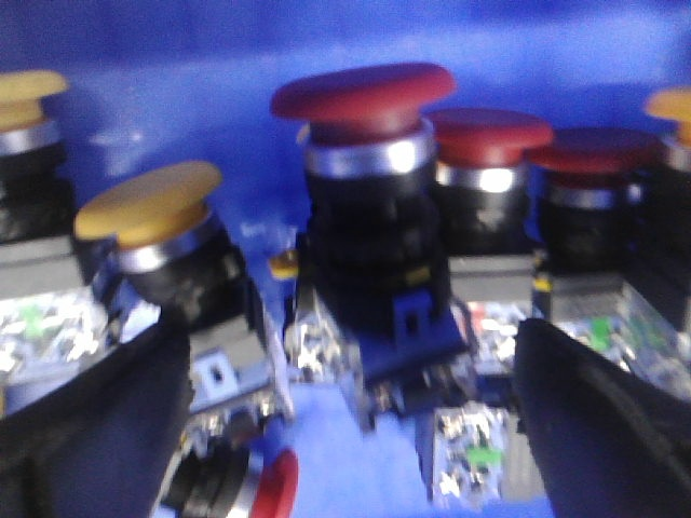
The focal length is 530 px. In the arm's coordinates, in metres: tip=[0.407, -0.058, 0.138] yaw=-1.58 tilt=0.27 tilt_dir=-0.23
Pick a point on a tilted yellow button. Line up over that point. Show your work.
Tilted yellow button: pixel (147, 201)
Spot straight below the gripper: (338, 362)
Error right in the image ≈ -0.046 m
Error up in the image ≈ 0.040 m
Image right, in the arm's axes = (cos(yaw), sin(yaw)) = (cos(-1.58), sin(-1.58)) = (-0.009, -1.000)
Image up, in the arm's axes = (-sin(yaw), cos(yaw)) = (1.000, -0.009)
Move = error right × image right + error up × image up = -0.046 × (-0.009, -1.000) + 0.040 × (1.000, -0.009) = (0.040, 0.046) m
Target = tip + move = (0.407, -0.058) + (0.040, 0.046) = (0.447, -0.012) m
Length of the move = √(0.040² + 0.046²) = 0.061 m
Lined up already (within 0.02 m)? 0.061 ≥ 0.02, so no
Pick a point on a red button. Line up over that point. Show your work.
Red button: pixel (366, 96)
Spot straight below the gripper: (338, 362)
Error right in the image ≈ 0.002 m
Error up in the image ≈ 0.062 m
Image right, in the arm's axes = (cos(yaw), sin(yaw)) = (cos(-1.58), sin(-1.58)) = (-0.009, -1.000)
Image up, in the arm's axes = (-sin(yaw), cos(yaw)) = (1.000, -0.009)
Move = error right × image right + error up × image up = 0.002 × (-0.009, -1.000) + 0.062 × (1.000, -0.009) = (0.062, -0.003) m
Target = tip + move = (0.407, -0.058) + (0.062, -0.003) = (0.469, -0.061) m
Length of the move = √(0.062² + (-0.003)²) = 0.062 m
Lined up already (within 0.02 m)? 0.062 ≥ 0.02, so no
